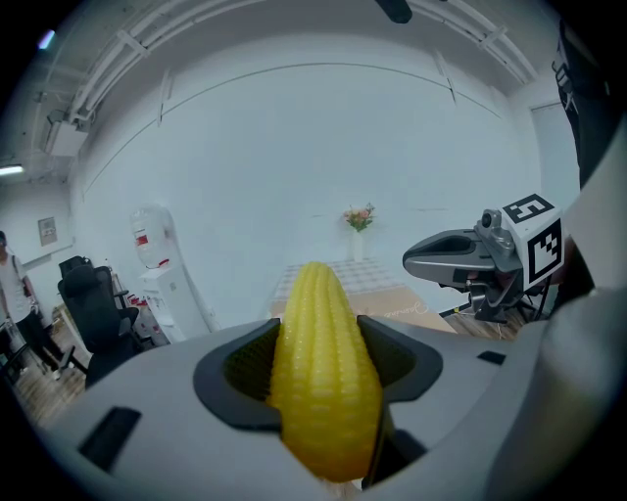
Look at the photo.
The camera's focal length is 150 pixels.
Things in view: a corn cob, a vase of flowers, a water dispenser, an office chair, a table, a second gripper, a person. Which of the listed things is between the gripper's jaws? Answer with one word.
Corn
What distance is the corn cob at [323, 377] from the camera at in m? Tell me briefly.
Roughly 0.075 m.
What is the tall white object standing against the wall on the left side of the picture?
It is a water dispenser with a large bottle on top.
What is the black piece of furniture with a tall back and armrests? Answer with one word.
Chair
Give me the range from the camera to the spot at [228, 140]. Answer in m. Answer in a sentence.
The depth is 0.753 m.
Work out whether the spot at [229, 265] or the spot at [361, 221] is the more distant one. Answer in a sentence.
The farther one is the spot at [229, 265].
